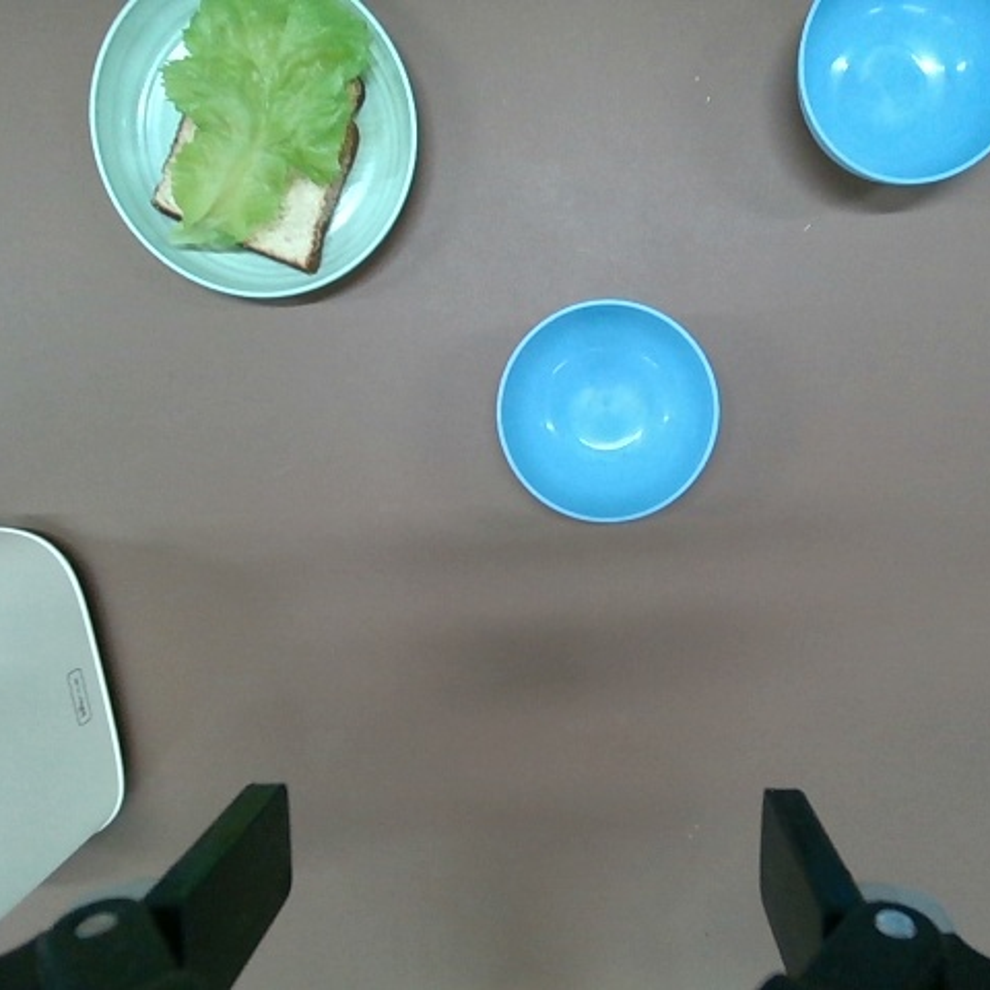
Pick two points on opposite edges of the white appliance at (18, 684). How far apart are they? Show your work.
Physical span ≈ 23.2 cm
Edges: (18, 531), (18, 902)
Apparent span = 902 − 531 = 371 px
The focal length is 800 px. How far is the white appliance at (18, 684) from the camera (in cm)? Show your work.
Distance = focal length × physical span ÷ apparent span = 800 × 23.2 ÷ 371 = 50.0 cm
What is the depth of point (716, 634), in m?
0.562
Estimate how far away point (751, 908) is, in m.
0.598
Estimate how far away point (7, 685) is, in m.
0.467
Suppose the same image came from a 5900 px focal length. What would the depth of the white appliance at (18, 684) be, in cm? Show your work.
Distance = focal length × physical span ÷ apparent span = 5900 × 23.2 ÷ 371 = 368.9 cm
